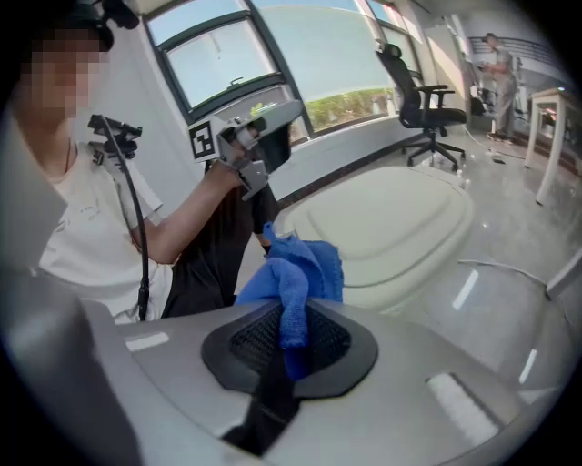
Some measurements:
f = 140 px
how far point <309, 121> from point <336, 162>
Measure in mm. Just about 464 mm.
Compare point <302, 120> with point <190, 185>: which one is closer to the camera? Point <190, 185>, it seems.
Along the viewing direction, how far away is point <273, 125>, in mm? 173 mm, roughly.
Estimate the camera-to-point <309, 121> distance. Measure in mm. It's 1069 mm away.
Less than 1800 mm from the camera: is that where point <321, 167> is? yep
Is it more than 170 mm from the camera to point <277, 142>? yep
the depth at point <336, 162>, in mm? 1107 mm.
